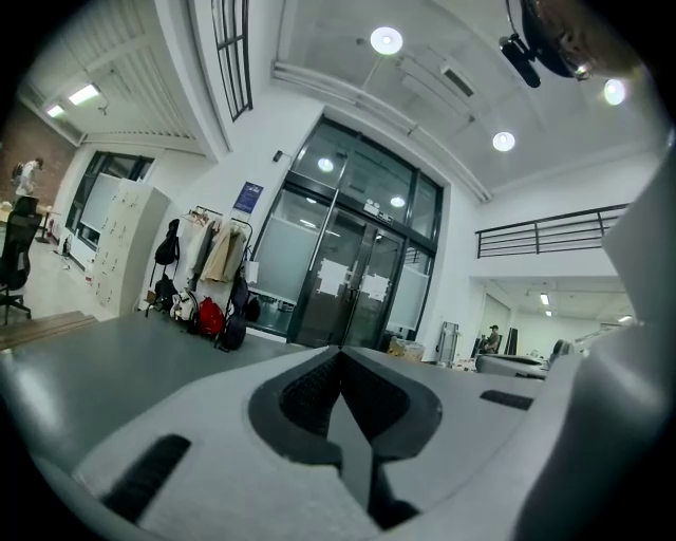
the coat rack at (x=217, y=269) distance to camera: 1.5 m.
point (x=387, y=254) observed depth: 3.0 m.
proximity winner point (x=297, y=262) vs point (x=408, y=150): Point (x=297, y=262).
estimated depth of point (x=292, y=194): 2.5 m.
